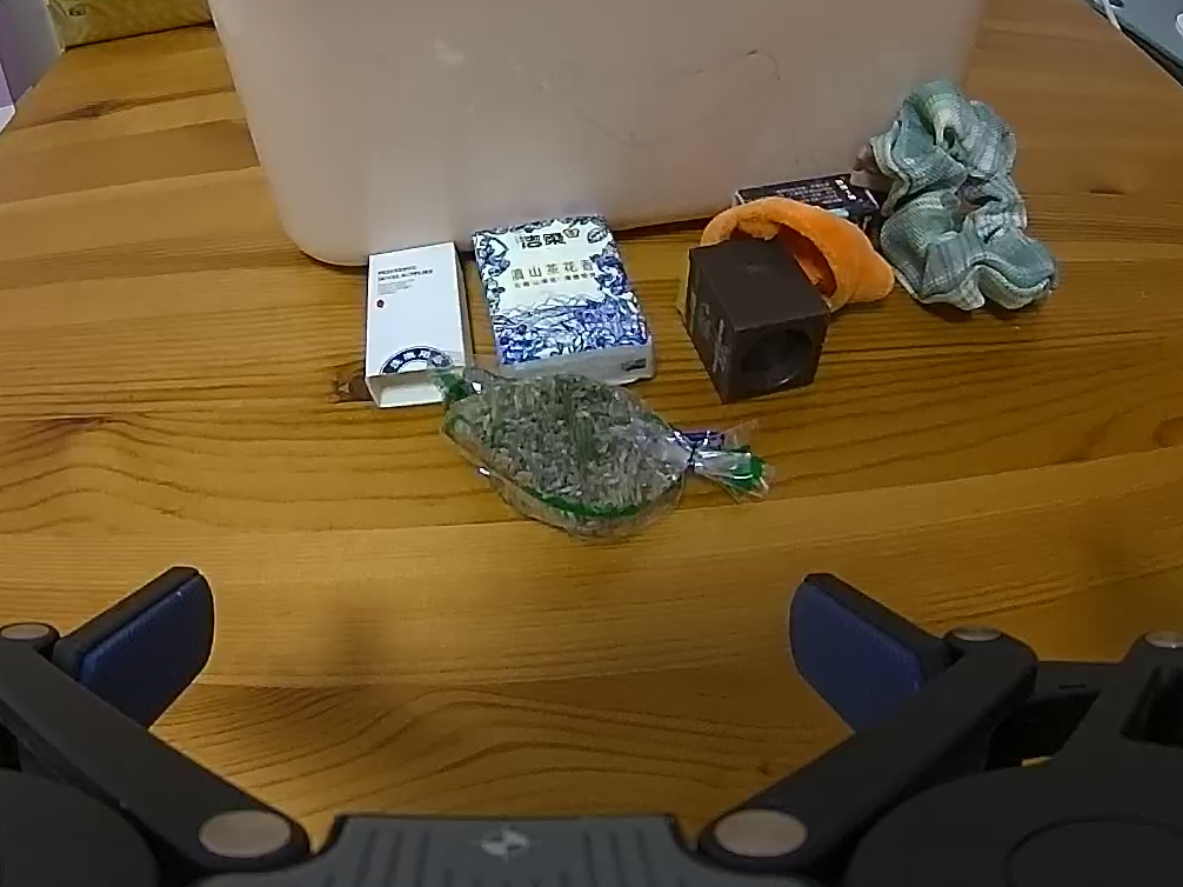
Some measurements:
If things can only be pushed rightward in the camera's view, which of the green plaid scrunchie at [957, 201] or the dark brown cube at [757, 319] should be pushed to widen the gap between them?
the green plaid scrunchie
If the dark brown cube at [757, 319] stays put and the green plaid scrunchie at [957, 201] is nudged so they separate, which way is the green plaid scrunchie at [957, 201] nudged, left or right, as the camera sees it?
right
